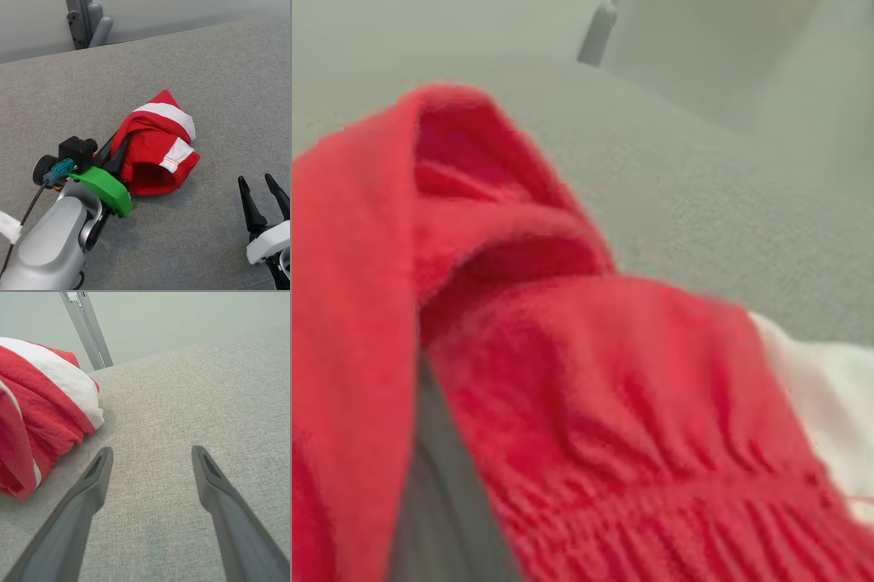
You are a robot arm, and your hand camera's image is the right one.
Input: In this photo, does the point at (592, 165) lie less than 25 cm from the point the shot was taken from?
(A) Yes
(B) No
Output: B
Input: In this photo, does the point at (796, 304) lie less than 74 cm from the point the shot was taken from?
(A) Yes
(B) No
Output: A
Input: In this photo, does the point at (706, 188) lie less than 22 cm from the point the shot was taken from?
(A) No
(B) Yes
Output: A
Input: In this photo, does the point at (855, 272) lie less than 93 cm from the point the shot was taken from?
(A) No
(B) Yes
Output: B
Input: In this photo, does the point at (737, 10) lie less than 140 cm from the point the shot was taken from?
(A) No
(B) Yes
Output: A
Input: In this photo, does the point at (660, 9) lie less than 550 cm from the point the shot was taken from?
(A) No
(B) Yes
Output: B
